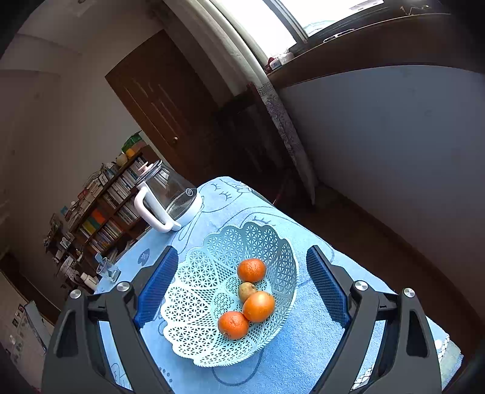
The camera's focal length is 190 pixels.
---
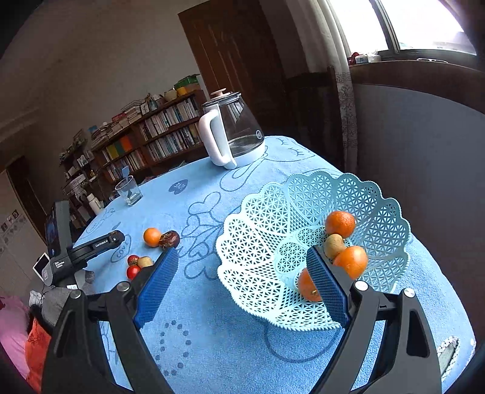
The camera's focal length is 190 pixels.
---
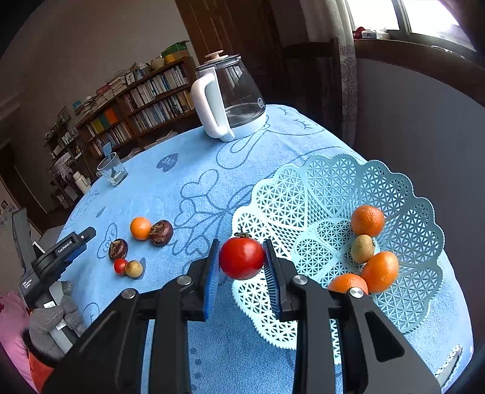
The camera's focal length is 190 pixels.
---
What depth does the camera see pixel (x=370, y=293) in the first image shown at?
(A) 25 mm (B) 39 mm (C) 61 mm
C
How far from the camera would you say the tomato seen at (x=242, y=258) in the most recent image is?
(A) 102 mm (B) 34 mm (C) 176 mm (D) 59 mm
A
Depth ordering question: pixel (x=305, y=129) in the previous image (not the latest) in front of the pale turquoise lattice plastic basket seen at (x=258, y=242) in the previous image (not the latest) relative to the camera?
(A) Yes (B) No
B
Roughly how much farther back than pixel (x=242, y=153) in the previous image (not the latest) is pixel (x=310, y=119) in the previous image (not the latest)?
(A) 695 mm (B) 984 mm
A
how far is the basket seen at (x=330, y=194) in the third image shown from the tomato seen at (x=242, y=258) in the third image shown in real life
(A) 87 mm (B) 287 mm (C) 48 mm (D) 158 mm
D
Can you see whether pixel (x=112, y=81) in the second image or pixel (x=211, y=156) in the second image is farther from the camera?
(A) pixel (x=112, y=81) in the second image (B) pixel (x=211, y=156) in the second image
A
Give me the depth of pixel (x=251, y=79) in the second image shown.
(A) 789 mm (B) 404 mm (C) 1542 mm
C
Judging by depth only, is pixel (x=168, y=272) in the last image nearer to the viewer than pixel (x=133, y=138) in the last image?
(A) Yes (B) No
A
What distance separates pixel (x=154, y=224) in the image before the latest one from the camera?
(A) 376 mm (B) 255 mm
A
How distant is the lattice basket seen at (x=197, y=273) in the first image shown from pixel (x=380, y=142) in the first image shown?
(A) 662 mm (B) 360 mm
A
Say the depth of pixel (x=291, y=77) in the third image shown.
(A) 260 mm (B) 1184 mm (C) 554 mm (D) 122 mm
B
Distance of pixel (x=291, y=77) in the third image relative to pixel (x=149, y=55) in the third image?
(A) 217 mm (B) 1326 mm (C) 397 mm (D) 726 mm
B
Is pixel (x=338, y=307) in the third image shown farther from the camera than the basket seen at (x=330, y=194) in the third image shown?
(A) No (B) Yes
A
